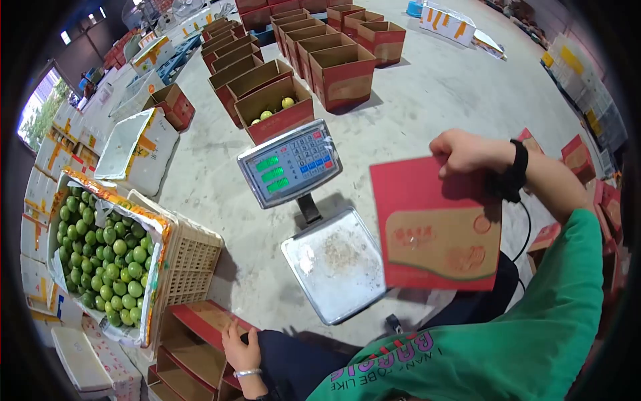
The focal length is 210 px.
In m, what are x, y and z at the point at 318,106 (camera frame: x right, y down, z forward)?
(-0.032, -0.523, 1.042)

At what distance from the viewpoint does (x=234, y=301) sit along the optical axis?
2.351 ft

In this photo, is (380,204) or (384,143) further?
(384,143)

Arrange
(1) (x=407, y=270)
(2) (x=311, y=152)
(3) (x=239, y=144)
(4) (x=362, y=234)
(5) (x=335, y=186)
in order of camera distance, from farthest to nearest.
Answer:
1. (3) (x=239, y=144)
2. (5) (x=335, y=186)
3. (4) (x=362, y=234)
4. (2) (x=311, y=152)
5. (1) (x=407, y=270)

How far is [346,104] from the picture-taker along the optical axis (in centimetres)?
97.6

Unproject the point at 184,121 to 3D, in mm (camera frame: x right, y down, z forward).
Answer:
(-904, -516, 1026)

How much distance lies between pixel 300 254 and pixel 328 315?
0.234 metres

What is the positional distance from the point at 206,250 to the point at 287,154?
1.724ft

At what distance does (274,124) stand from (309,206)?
329 mm

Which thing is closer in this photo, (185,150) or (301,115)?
(301,115)

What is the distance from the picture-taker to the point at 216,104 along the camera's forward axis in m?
1.143

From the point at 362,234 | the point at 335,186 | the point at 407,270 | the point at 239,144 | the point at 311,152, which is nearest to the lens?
the point at 407,270

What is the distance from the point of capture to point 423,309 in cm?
65.9

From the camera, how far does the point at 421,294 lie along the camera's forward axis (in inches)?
26.69

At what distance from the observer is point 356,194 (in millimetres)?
851

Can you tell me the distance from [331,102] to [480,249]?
0.925 meters

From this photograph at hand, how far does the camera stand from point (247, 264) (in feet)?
2.536

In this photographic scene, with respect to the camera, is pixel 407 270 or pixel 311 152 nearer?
pixel 407 270

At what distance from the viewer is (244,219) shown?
0.837 m

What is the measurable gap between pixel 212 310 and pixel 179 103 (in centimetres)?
120.4

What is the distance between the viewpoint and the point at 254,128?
664 mm

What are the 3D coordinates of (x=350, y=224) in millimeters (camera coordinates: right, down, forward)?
(93, 79, 709)

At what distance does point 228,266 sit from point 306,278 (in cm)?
36.8
